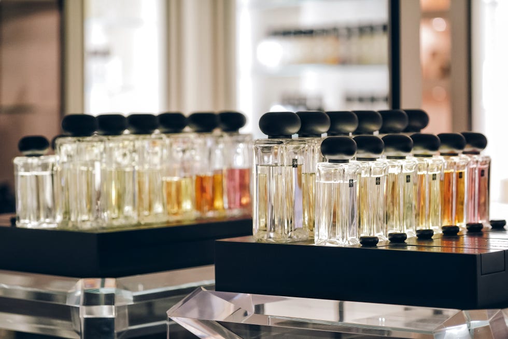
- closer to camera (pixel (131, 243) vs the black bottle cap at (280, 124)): the black bottle cap at (280, 124)
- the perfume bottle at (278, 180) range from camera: 4.8 ft
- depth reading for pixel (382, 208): 4.7 ft
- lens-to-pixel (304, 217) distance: 4.8 ft
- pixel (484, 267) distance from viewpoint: 4.4 ft
